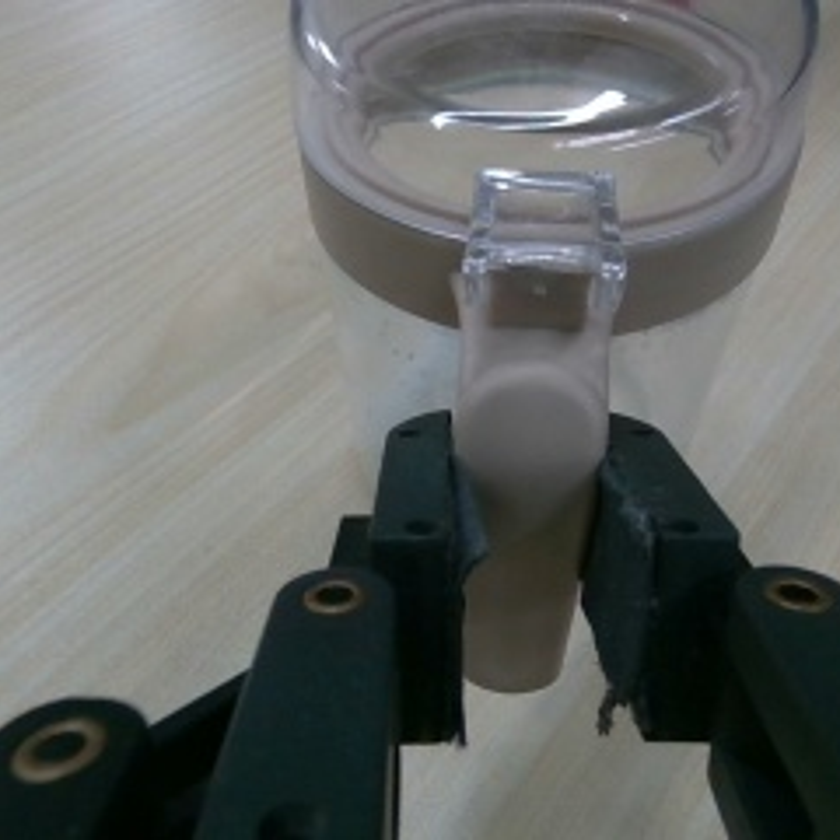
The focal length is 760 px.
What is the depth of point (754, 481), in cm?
18.2
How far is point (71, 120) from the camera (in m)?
0.292
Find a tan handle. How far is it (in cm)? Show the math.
Pixel: (523, 509)
Edges: (452, 423), (606, 439)
Apparent size = √((606 - 452)² + (439 - 423)²) = 155 px
Physical size ≈ 1.7 cm
Distance from the camera = focal length · physical size / apparent size = 760 · 1.7 / 155 = 8.3 cm
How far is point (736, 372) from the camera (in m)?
0.204
